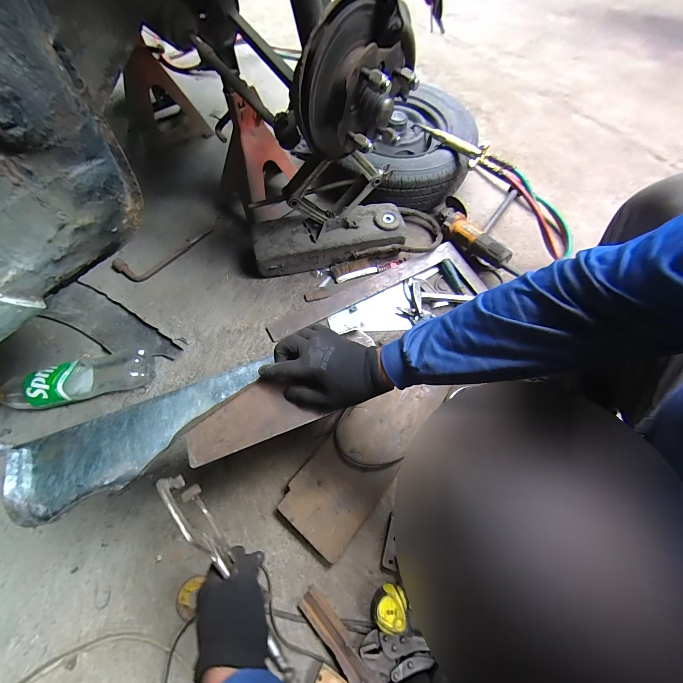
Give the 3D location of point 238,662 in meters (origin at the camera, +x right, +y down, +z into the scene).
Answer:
(-0.098, 0.307, 0.277)

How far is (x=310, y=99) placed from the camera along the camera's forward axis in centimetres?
42.6

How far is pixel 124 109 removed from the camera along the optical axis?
1038 millimetres

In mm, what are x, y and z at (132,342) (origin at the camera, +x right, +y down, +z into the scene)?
(-531, 2, 736)

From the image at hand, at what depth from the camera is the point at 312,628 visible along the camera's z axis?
0.53 metres

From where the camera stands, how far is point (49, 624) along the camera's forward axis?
0.53 m

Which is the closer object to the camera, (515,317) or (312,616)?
(515,317)

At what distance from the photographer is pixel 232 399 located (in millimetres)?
447

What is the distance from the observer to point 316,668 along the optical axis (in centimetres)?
52.2

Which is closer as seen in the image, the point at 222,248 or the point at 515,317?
the point at 515,317

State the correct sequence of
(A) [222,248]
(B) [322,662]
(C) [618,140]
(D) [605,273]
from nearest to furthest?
(D) [605,273] < (B) [322,662] < (A) [222,248] < (C) [618,140]

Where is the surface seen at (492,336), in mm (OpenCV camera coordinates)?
(167, -6, 319)

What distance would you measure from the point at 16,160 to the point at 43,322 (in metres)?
0.76

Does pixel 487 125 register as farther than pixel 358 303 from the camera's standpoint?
Yes

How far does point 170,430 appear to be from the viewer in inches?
16.91

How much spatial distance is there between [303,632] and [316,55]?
941mm

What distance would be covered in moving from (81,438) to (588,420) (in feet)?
2.88

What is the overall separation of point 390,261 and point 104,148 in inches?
28.68

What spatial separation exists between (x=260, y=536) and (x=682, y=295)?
2.318ft

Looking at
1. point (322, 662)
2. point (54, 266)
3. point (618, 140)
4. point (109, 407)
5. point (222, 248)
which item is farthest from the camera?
point (618, 140)

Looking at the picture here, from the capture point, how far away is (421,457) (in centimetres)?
65.8

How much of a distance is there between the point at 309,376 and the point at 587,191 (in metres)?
1.37

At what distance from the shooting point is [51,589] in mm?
551
